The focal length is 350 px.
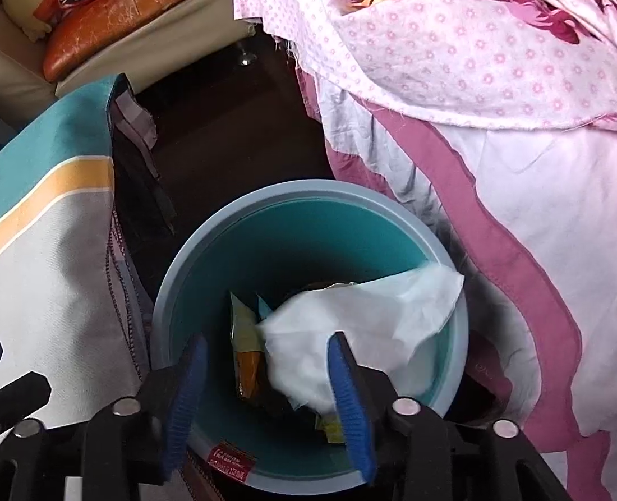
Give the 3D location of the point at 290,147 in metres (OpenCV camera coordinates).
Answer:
(-0.046, -0.278, 0.906)

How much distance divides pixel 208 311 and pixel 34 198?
8.77 inches

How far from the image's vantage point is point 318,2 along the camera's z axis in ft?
0.873

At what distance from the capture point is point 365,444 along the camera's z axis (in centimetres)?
7.2

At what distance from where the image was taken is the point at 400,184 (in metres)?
0.359

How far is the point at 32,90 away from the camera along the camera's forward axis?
27.01 inches

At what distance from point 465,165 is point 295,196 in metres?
0.136

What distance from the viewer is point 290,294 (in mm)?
391

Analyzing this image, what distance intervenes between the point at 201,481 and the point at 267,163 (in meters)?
0.814

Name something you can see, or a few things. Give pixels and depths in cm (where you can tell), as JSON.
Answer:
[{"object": "white tissue", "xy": [357, 321]}, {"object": "round teal bin", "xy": [217, 265], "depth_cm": 29.5}, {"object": "sofa", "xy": [93, 24], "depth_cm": 68.3}]

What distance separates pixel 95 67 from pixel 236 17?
0.533 metres

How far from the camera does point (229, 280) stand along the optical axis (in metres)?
0.315

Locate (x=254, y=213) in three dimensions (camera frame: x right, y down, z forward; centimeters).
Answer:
(-4.5, -3.1, 28.3)

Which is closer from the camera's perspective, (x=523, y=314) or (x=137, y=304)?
(x=523, y=314)

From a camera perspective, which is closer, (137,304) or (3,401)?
(3,401)

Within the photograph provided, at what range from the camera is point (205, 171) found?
36.95 inches

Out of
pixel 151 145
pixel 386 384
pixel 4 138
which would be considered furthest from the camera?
pixel 4 138

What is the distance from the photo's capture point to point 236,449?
21.7 centimetres
